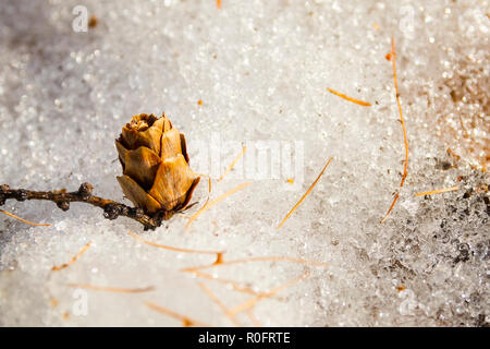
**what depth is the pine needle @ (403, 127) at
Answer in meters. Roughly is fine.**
0.17 m

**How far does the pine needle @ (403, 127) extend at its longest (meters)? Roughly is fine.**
0.04 m

